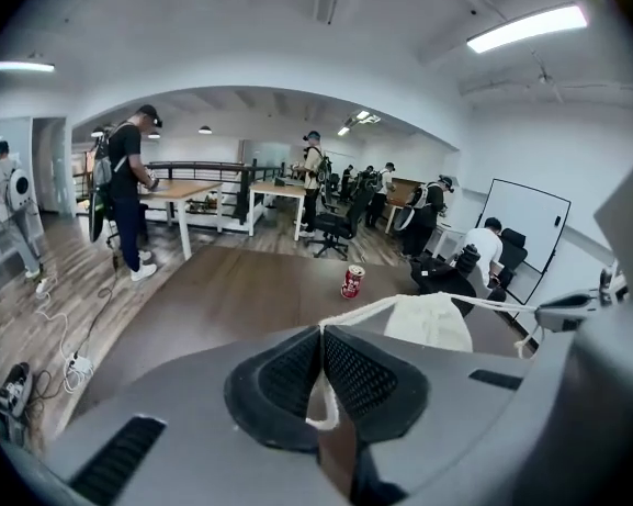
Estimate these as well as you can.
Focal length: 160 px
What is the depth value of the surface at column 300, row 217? 236.3 cm.
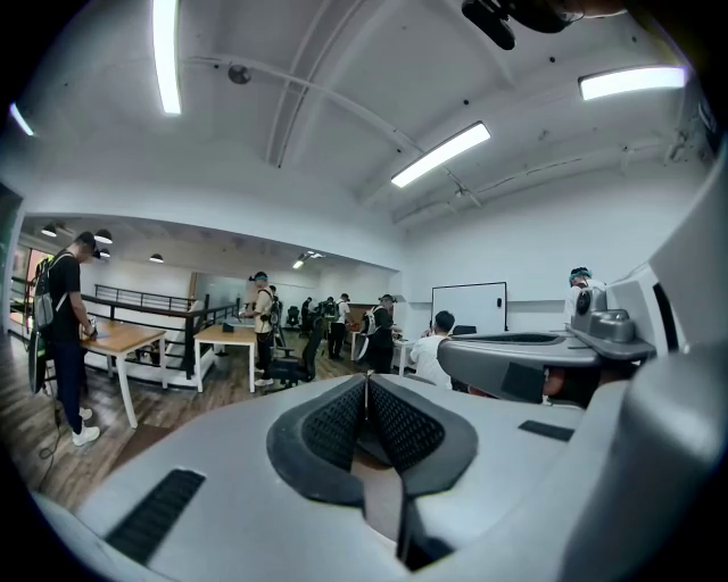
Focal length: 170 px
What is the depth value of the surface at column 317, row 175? 258.6 cm.
